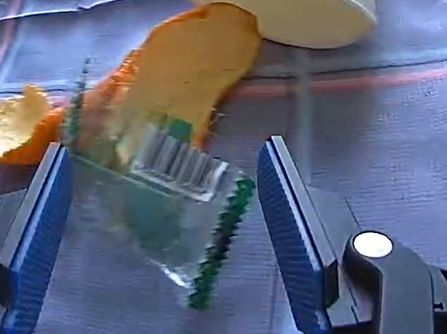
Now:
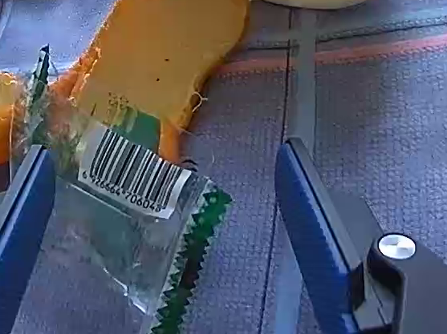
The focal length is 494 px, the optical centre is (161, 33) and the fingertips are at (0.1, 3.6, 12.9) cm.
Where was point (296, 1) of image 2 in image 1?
[297, 40]
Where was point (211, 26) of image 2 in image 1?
[228, 55]
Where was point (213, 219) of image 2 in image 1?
[243, 201]
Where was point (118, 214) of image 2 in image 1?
[163, 199]
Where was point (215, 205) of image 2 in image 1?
[244, 190]
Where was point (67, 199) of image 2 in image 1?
[115, 187]
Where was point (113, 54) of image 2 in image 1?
[146, 72]
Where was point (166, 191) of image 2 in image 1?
[208, 178]
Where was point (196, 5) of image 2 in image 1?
[216, 37]
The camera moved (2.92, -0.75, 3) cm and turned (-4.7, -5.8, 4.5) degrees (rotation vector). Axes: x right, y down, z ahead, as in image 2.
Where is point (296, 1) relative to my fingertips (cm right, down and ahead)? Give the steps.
Same point in image 1: (297, 40)
Lens distortion: small
Corrected for the turn = (297, 40) rotated by (4.7, 5.8, -4.5) degrees = (352, -14)
Parallax in x = 352 - 296 = 56 px
Pixels from centre = 352 - 161 = 191 px
Depth = (focal length * move right - pixels from centre * move ahead) / parallax = (494 * 2.92 - 191 * 3) / 56 = (1442.48 - 573) / 56 = 869.48 / 56 = 15.5 cm
Right of the camera = (x - centre x) * depth / focal length = (296 - 161) * 15.5 / 494 = 4.2 cm
Down from the camera = (y - centre y) * depth / focal length = (1 - 33) * 15.5 / 494 = -1.0 cm
Offset = (right, down, depth) - fingertips = (4.2, -1.0, 15.5) - (0.1, 3.6, 12.9) = (4.1, -4.6, 2.6) cm
Would closing now pinch that exact spot? no
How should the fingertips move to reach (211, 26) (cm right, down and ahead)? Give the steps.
Same point in image 1: (228, 55)
Lens distortion: small
Corrected for the turn = (228, 55) rotated by (4.7, 5.8, -4.5) degrees = (280, 7)
Parallax in x = 280 - 211 = 69 px
Pixels from centre = 280 - 161 = 119 px
Depth = (focal length * move right - pixels from centre * move ahead) / parallax = (494 * 2.92 - 119 * 3) / 69 = (1442.48 - 357) / 69 = 1085.48 / 69 = 15.7 cm
Right of the camera = (x - centre x) * depth / focal length = (211 - 161) * 15.7 / 494 = 1.6 cm
Down from the camera = (y - centre y) * depth / focal length = (26 - 33) * 15.7 / 494 = -0.2 cm
Offset = (right, down, depth) - fingertips = (1.6, -0.2, 15.7) - (0.1, 3.6, 12.9) = (1.5, -3.8, 2.8) cm
Would closing now pinch that exact spot? no
